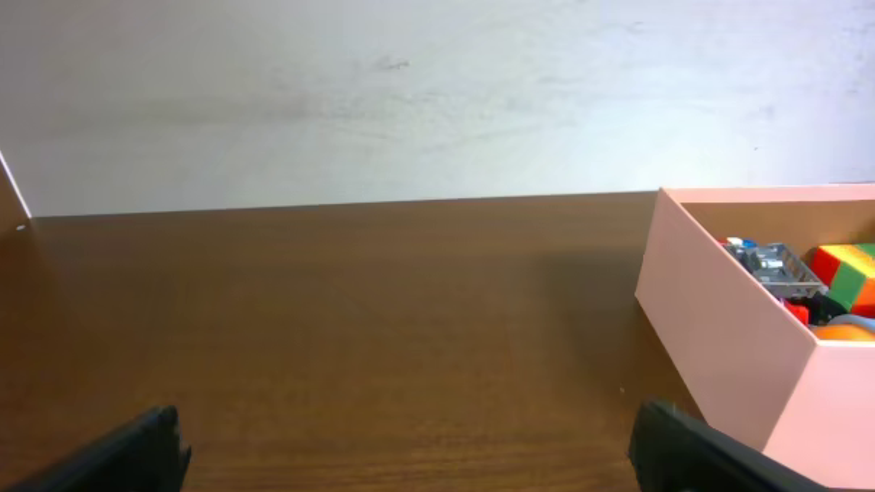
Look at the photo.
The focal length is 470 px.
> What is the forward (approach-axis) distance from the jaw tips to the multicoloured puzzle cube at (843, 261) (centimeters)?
24.7 cm.
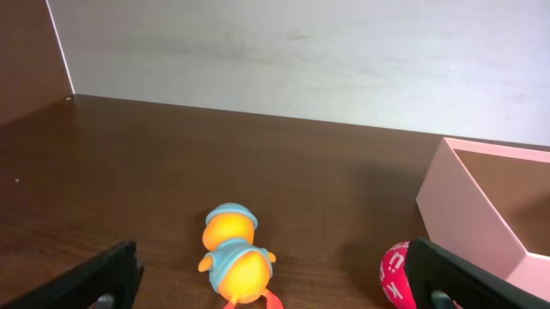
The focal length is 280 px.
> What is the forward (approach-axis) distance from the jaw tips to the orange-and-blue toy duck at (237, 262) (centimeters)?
10.6 cm.
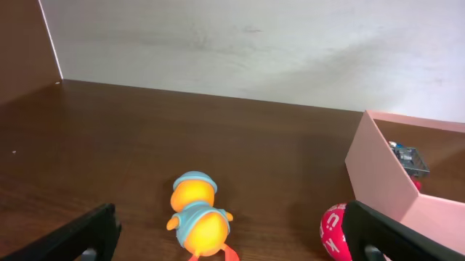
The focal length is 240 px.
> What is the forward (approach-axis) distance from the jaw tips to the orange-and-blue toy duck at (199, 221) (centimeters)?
10.6 cm.
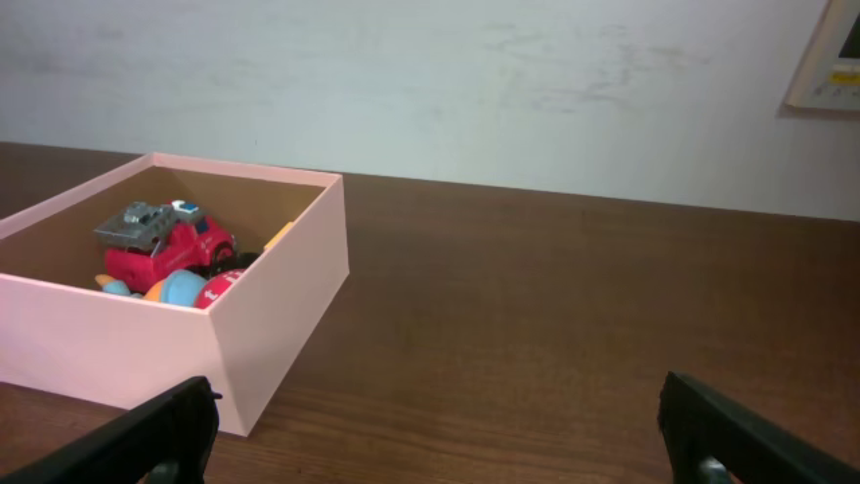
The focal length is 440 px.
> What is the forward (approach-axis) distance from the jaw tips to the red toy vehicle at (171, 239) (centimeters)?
24.6 cm.
